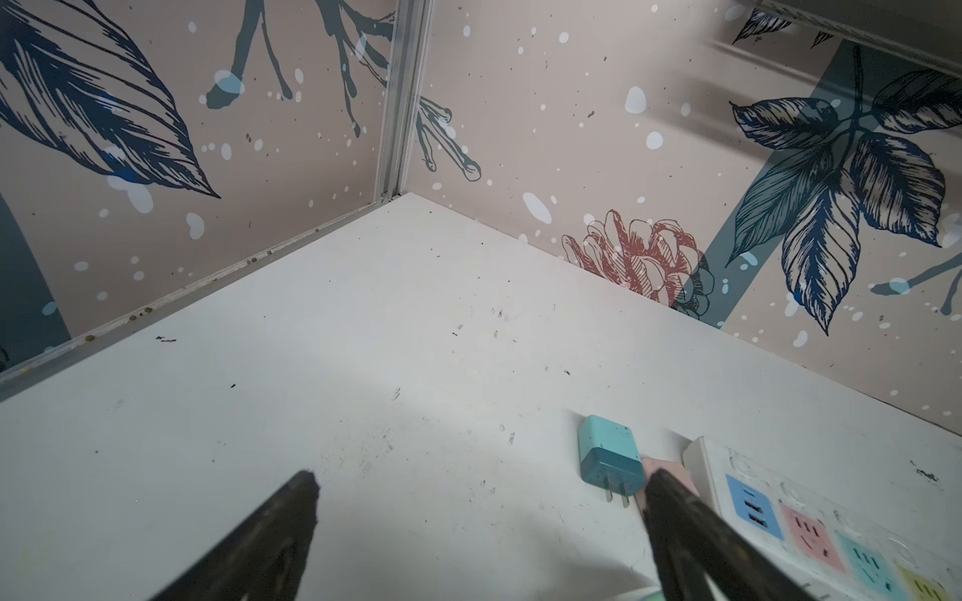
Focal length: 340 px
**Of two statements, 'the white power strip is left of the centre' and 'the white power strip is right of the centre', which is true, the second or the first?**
The second.

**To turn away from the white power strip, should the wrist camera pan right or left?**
Left.

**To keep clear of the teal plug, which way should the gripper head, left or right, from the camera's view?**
Left.

